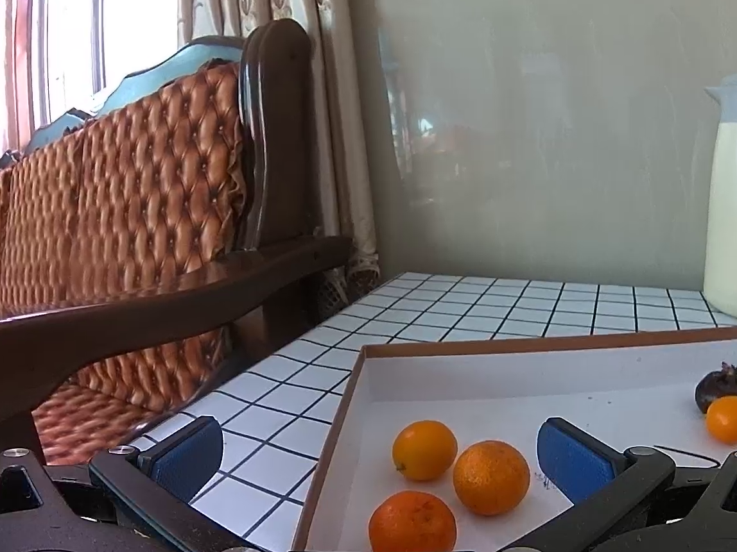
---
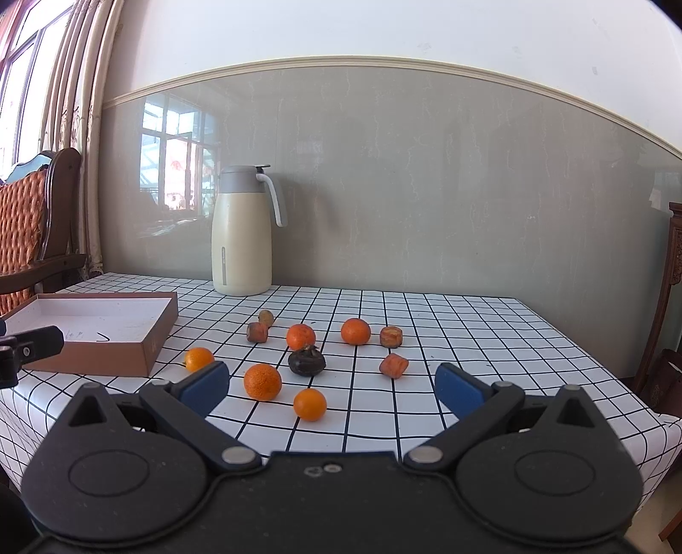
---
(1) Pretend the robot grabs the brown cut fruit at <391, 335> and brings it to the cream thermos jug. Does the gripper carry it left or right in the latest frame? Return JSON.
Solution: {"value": "left"}
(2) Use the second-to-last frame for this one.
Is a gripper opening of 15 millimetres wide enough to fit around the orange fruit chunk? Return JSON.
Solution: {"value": false}
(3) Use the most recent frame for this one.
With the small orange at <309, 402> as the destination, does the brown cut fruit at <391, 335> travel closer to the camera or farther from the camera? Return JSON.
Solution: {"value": "closer"}
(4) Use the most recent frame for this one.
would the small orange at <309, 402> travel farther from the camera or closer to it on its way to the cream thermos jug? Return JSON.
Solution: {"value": "farther"}
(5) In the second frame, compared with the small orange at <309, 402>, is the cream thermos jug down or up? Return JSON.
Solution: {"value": "up"}
